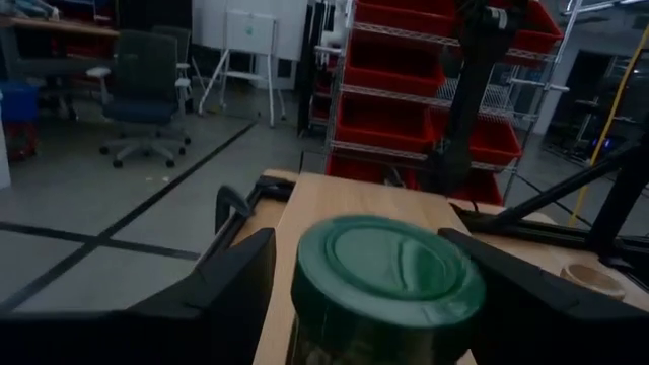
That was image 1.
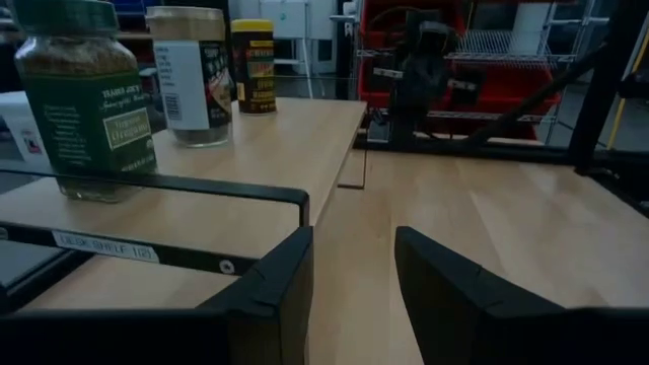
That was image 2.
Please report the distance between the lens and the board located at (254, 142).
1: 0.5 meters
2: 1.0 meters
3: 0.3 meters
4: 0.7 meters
3
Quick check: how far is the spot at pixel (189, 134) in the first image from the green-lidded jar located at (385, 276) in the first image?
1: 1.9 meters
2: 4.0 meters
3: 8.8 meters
2
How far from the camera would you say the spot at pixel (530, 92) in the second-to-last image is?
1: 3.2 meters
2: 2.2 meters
2
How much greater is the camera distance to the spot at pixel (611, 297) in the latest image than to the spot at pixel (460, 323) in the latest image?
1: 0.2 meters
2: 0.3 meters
2
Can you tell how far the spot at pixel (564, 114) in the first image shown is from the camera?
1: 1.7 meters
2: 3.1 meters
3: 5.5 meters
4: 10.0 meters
3
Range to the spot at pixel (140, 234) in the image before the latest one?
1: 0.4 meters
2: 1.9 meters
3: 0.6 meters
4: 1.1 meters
2
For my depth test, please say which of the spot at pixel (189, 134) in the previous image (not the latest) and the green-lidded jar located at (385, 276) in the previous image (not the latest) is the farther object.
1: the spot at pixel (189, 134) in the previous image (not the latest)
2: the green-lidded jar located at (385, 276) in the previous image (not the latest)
1
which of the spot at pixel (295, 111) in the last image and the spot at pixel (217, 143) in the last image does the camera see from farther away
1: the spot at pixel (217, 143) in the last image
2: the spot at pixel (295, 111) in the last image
2
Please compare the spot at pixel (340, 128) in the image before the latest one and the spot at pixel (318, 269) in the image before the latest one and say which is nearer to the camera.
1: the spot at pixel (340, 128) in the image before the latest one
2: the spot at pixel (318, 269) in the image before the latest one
2
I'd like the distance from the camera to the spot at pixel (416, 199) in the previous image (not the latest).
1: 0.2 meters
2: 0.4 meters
2
